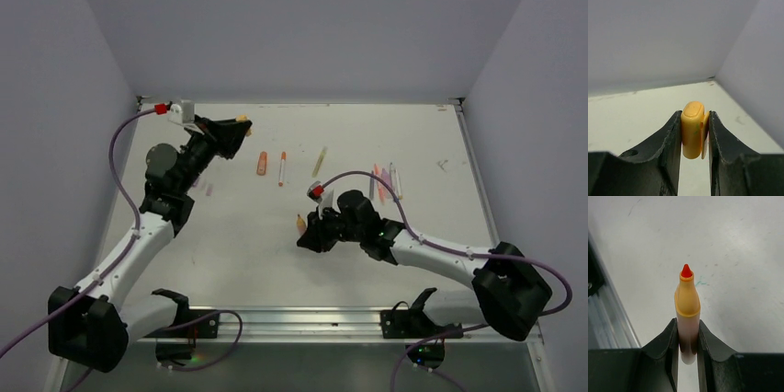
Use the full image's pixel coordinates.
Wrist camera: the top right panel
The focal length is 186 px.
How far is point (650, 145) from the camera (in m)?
0.081
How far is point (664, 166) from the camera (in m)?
0.068
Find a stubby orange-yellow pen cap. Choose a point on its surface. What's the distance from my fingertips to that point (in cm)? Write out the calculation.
Where the fingertips would meet: pixel (698, 114), depth ~ 14.8 cm
Stubby orange-yellow pen cap: pixel (692, 130), depth ~ 12.3 cm
Ahead = object depth - fingertip depth = 12.3 - 14.8 = -2.5 cm
Right of the fingertips ~ -0.3 cm
Down from the fingertips ~ 0.7 cm
Straight-line distance = sqrt(ahead**2 + right**2 + down**2) = sqrt((-2.5)**2 + (-0.3)**2 + 0.7**2) = 2.6 cm
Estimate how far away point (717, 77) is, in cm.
104.5
